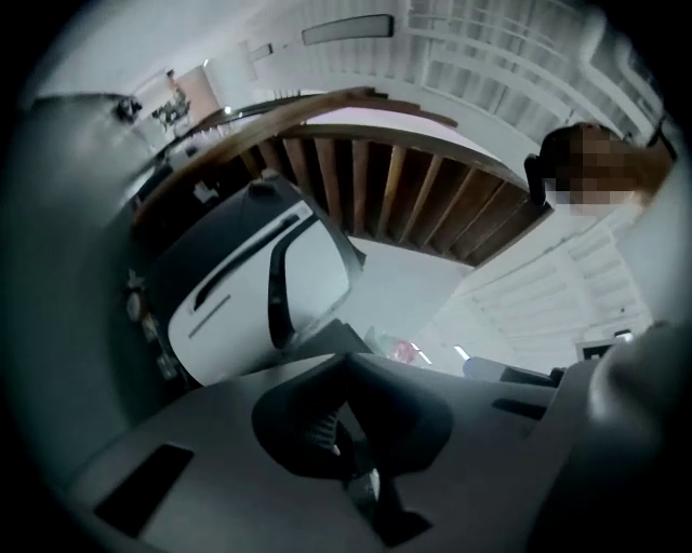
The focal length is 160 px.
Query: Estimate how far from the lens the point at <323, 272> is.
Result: 0.63 m
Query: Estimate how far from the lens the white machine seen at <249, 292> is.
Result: 0.54 m
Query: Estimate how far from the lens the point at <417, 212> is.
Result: 1.59 m
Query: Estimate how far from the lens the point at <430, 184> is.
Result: 1.24 m
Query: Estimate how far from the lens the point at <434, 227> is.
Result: 1.61 m
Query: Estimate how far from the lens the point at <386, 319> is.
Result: 1.87 m
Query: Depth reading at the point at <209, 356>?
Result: 0.48 m
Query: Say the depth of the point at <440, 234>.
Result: 1.80 m
